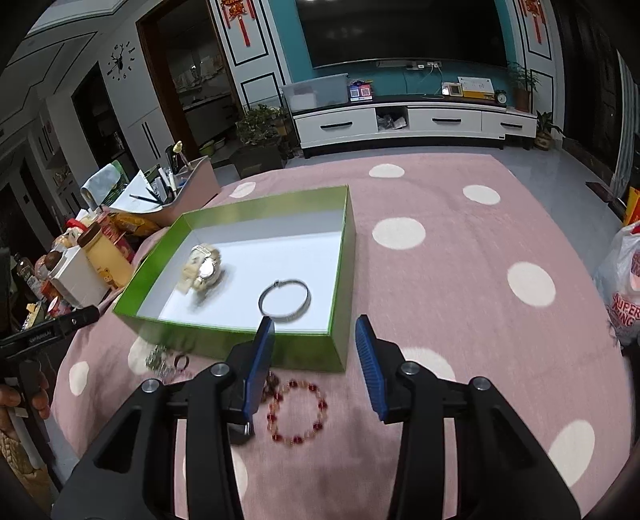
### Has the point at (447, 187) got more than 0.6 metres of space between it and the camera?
No.

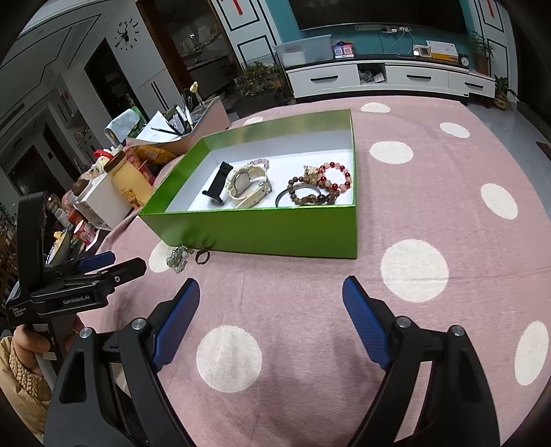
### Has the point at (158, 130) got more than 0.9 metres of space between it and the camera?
No.

